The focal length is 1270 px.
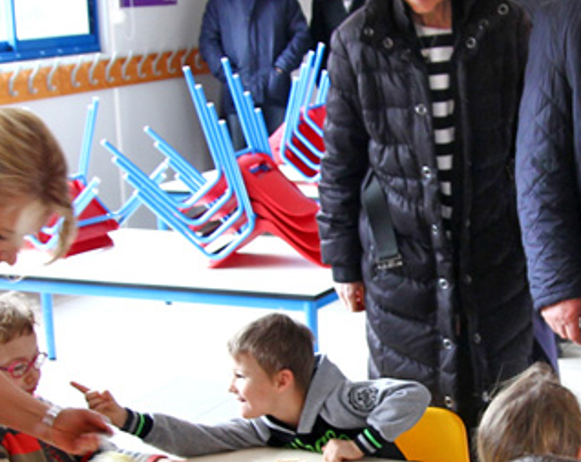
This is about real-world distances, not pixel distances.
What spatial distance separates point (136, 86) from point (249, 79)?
0.74 m

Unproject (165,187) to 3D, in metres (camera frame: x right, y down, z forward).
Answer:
(-0.54, -0.19, 5.49)

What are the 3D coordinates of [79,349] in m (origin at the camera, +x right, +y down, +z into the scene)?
(-0.95, 0.53, 5.72)

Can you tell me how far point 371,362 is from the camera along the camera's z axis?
2918 millimetres

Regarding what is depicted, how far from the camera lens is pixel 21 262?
14.8ft

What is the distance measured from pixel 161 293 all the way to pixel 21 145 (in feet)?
8.03

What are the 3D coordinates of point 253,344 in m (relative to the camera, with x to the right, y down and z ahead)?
(-0.07, 0.23, 2.53)

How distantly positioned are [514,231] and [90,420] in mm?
1108

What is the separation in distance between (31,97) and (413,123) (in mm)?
4794

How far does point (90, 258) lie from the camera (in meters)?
4.50

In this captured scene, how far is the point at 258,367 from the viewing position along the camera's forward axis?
252 centimetres

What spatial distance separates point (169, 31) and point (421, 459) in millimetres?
6211

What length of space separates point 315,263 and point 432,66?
167cm

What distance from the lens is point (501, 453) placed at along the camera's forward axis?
6.83ft

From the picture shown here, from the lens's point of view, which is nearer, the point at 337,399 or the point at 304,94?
the point at 337,399

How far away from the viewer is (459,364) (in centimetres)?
278

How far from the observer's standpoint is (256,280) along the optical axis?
4.07m

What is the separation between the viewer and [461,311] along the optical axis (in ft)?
9.06

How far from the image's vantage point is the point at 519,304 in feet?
9.25

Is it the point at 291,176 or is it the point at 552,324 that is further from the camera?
the point at 291,176
